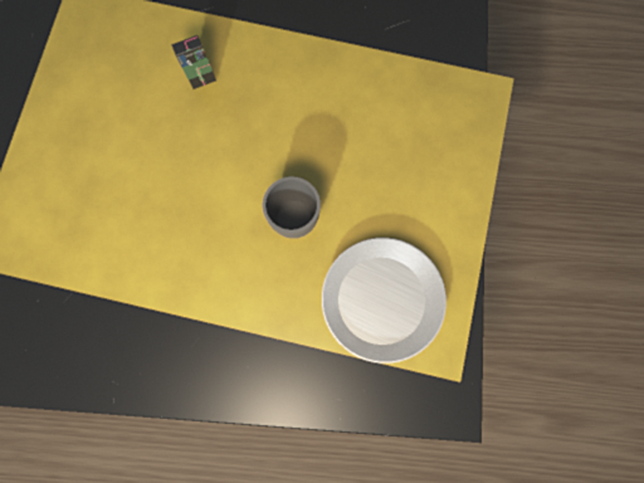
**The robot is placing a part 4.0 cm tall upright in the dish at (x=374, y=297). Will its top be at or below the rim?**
no

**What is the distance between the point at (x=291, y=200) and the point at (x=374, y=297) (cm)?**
15.9 cm

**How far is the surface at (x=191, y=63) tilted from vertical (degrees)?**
0°

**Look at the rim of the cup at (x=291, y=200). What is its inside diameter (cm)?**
5.8 cm

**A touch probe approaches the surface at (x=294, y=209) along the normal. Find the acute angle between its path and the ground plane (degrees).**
89°

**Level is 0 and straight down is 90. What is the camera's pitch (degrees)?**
80°

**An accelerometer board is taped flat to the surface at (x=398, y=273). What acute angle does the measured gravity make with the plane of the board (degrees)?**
90°

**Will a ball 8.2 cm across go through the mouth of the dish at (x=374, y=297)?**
yes

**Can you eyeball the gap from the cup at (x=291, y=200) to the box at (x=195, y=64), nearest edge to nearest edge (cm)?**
18.3 cm

